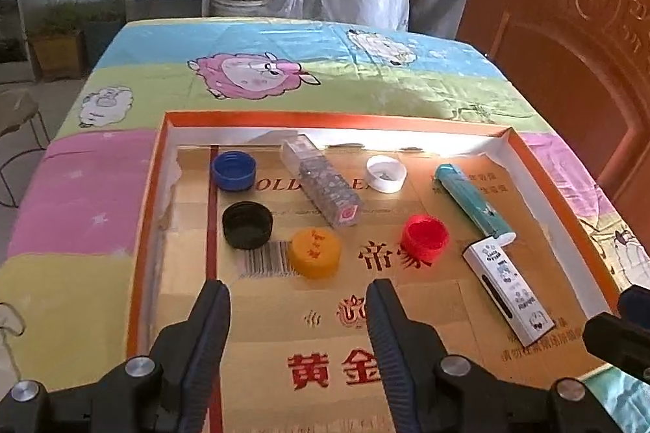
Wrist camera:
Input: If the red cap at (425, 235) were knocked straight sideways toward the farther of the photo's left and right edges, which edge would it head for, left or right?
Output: left
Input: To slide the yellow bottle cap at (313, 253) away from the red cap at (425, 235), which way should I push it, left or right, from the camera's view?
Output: left
